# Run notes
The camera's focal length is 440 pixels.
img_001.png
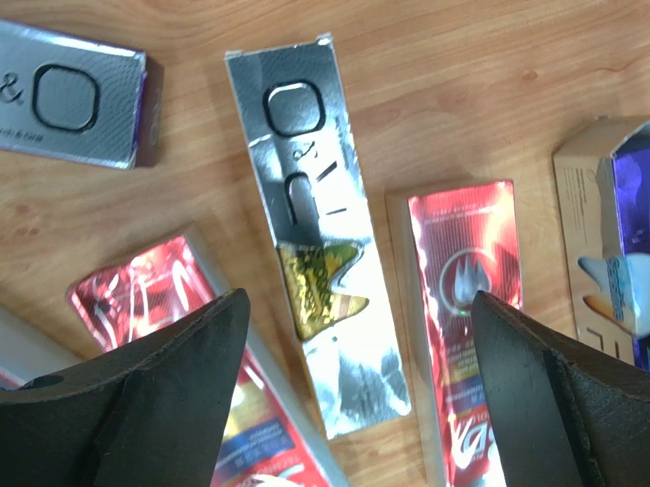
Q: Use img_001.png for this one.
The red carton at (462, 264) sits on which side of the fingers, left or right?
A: right
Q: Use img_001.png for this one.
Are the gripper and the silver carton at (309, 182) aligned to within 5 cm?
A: Yes
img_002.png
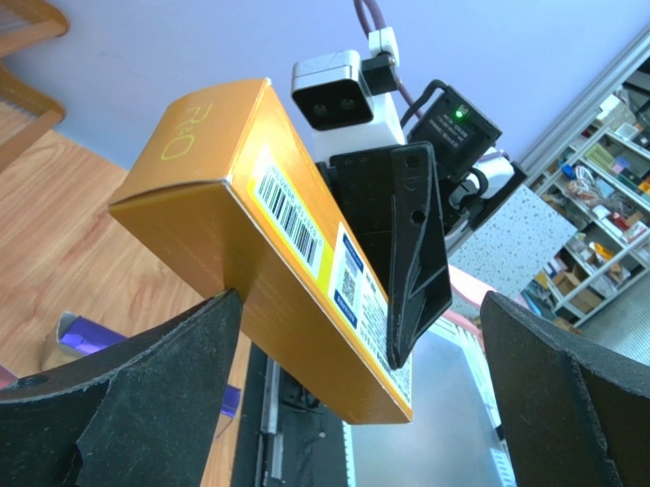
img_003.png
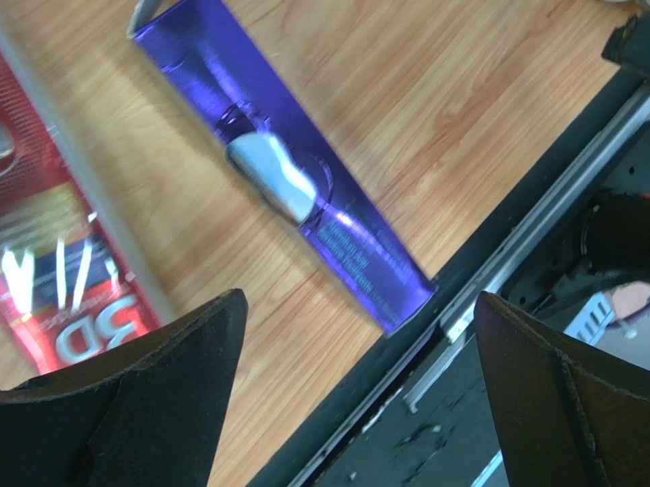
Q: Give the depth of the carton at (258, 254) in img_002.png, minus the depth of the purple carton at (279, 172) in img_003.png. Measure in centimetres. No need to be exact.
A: -7
